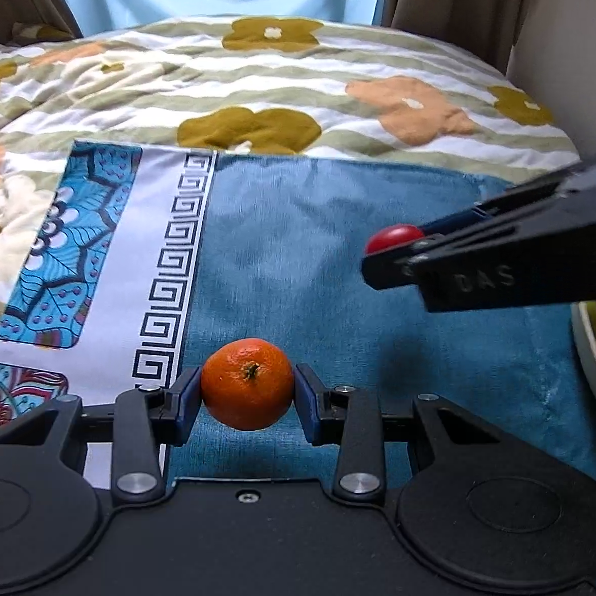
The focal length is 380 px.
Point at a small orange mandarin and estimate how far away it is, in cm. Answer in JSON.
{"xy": [248, 383], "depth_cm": 13.1}
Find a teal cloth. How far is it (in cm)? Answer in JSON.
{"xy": [331, 252], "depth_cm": 24.3}
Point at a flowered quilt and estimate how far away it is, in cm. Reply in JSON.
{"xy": [255, 89], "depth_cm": 70.4}
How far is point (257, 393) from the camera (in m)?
0.13
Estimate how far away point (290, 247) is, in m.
0.25
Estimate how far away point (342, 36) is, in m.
0.86
